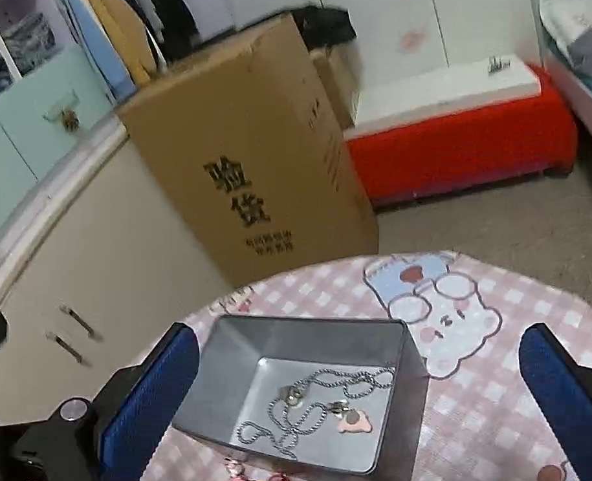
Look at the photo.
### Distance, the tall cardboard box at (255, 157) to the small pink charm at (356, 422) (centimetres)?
77.9 cm.

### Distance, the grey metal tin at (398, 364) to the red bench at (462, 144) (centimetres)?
114.1 cm.

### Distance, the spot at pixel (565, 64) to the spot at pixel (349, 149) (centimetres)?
78.8 cm.

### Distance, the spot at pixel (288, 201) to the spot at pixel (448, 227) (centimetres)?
59.2 cm.

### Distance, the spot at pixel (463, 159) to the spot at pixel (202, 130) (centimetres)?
82.6 cm.

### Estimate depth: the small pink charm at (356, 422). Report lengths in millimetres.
249 mm.

